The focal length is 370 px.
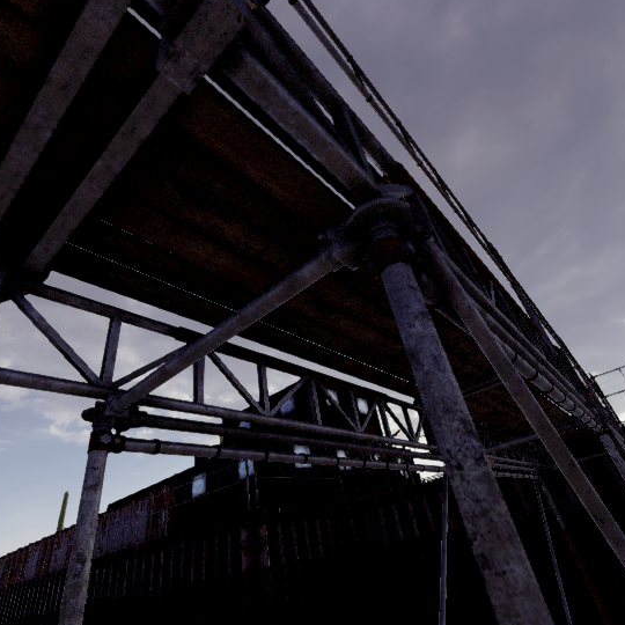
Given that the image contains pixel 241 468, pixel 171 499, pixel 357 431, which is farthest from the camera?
pixel 171 499

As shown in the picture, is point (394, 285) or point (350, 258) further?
point (350, 258)

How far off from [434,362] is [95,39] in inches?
45.7

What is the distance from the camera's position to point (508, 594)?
52 cm

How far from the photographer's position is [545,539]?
334 inches

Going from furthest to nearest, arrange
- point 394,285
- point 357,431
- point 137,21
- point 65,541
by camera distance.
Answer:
point 65,541 > point 357,431 > point 137,21 > point 394,285

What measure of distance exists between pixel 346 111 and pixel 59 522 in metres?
54.6

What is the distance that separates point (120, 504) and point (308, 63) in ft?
71.4

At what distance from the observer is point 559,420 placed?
6566 mm

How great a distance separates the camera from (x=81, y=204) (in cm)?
135

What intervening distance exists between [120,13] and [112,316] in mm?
1334

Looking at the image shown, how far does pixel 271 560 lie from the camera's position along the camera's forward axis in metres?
9.17

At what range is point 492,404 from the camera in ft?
15.8

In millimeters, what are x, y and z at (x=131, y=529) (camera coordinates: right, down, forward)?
(-8000, 9599, 16861)

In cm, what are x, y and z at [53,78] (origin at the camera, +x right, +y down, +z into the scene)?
(-71, -65, 101)

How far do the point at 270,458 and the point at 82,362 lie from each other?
1.19 meters

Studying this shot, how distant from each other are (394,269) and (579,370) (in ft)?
24.6

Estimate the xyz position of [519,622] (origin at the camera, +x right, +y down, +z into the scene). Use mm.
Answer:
(277, 413, 506)

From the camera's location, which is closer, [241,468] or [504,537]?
[504,537]

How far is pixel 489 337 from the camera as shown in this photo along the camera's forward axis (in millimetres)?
1019

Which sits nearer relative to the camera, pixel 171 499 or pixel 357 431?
pixel 357 431

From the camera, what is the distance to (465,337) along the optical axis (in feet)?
9.67

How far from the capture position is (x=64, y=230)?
1.44 metres
